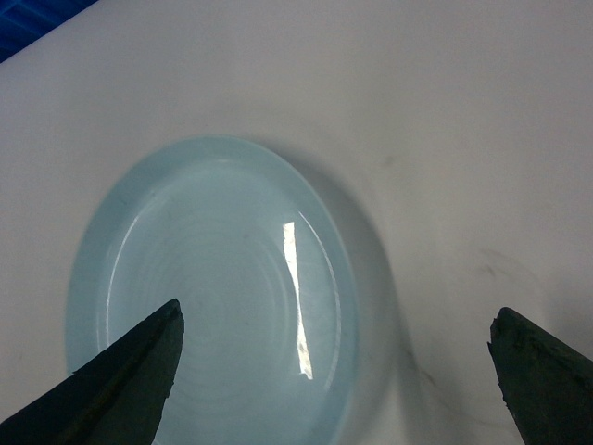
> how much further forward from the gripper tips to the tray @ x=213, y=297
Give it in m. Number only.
0.070
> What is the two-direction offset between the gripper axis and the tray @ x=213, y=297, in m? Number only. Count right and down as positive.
[-0.055, 0.055]
